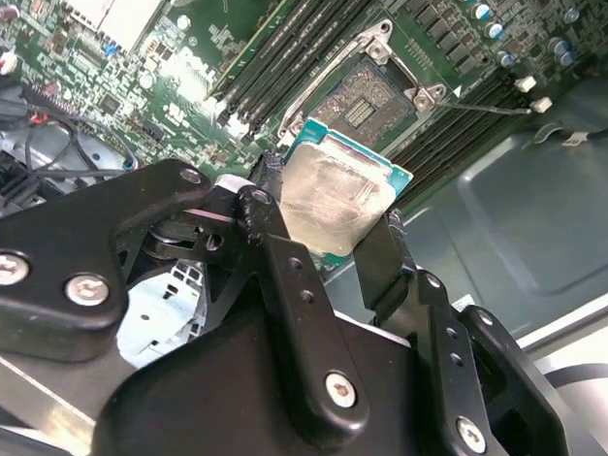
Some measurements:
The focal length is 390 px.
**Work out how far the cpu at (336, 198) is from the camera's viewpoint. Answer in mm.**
About 143 mm.

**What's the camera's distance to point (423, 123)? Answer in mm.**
About 269 mm.

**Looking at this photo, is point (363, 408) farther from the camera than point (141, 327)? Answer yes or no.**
No.

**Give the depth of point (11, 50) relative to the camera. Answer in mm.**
About 243 mm.

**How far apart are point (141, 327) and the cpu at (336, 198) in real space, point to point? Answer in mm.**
About 202 mm.

